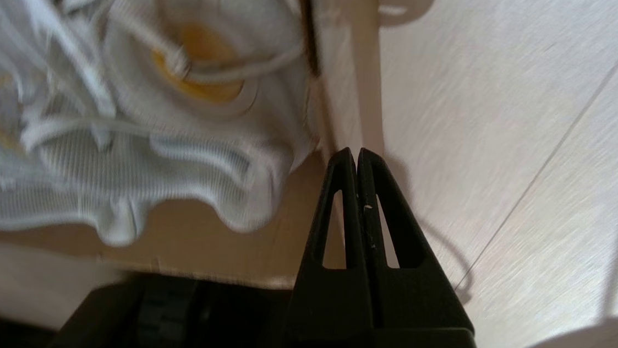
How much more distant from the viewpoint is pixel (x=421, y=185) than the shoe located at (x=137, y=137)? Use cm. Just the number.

11.7

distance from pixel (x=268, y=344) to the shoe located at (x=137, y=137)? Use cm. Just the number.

32.5

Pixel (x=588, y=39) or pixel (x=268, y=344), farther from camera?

pixel (x=268, y=344)

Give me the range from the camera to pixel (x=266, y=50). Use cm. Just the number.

18.7

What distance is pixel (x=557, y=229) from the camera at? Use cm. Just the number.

29.7

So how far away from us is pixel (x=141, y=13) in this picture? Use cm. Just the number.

17.5

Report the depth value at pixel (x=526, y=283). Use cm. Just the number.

36.8

